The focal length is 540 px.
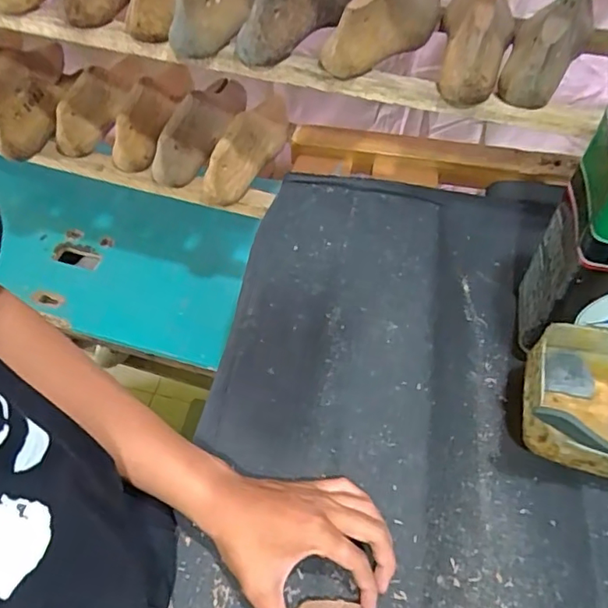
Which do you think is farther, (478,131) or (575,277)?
(478,131)

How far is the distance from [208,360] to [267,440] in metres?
0.370

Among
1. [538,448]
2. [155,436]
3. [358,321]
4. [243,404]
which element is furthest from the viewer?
[358,321]

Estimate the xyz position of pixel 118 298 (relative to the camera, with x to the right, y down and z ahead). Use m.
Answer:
(-0.323, -0.009, 0.933)

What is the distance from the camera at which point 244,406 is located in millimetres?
533

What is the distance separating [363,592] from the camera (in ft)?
1.379

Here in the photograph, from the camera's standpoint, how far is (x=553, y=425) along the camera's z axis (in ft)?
1.454

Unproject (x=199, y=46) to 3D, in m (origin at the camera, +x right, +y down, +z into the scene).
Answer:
(-0.106, -0.260, 0.543)

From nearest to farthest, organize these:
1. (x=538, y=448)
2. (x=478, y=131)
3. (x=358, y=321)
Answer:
1. (x=538, y=448)
2. (x=358, y=321)
3. (x=478, y=131)

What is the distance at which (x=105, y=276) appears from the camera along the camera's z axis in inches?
37.91

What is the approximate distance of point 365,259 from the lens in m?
0.646

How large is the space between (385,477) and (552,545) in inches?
6.10

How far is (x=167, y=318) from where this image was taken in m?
0.909

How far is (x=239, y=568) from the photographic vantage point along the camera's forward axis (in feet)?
1.351

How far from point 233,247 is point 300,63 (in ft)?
1.610

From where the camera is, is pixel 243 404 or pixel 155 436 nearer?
pixel 155 436

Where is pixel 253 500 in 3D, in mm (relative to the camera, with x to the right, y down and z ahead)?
(-40, 155, 425)

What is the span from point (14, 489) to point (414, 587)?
12.87 inches

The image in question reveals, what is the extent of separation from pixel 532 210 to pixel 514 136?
371mm

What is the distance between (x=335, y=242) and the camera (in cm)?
65.6

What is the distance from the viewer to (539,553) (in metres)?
0.479

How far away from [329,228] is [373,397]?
0.751 feet

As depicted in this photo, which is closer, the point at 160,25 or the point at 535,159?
the point at 160,25
